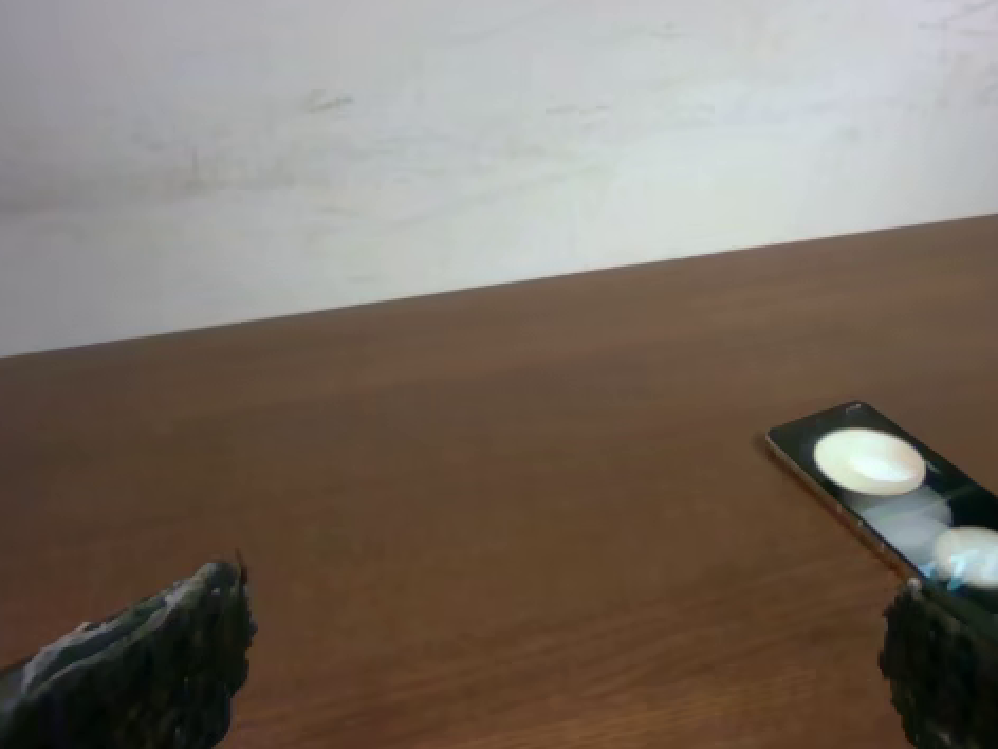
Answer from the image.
The approach depth from the fingertips to the phone is about 18.8 centimetres.
I need to move sideways to line up with the phone, and the move is 17.2 centimetres to the right.
